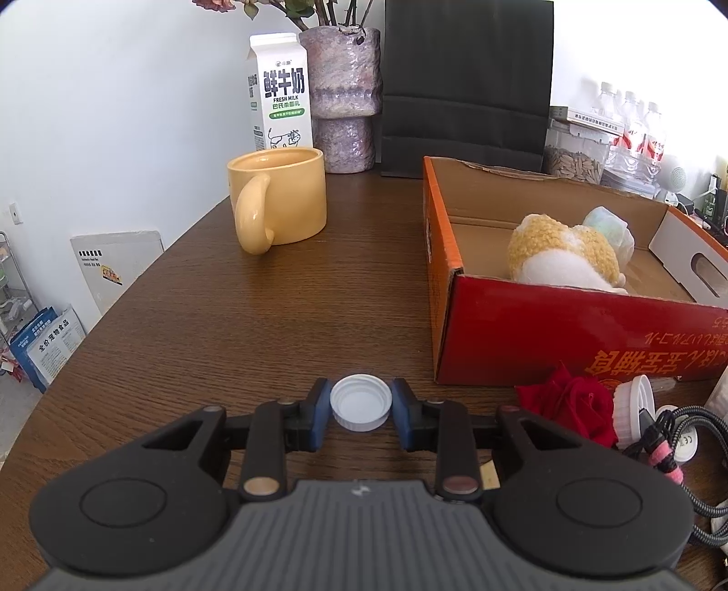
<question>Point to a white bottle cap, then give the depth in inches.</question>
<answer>x=361, y=408, 5.7 inches</answer>
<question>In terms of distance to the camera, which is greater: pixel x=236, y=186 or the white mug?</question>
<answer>The camera can't see the white mug from here.</answer>
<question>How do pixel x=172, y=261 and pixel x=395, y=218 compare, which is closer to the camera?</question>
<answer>Pixel x=172, y=261.</answer>
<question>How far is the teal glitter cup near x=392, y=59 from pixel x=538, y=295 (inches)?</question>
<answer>There isn't a teal glitter cup in this view.</answer>
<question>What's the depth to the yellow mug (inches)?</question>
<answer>11.0 inches.</answer>
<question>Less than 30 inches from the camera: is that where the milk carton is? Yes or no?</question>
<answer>Yes.</answer>
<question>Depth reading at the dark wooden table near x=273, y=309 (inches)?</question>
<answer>9.2 inches.</answer>
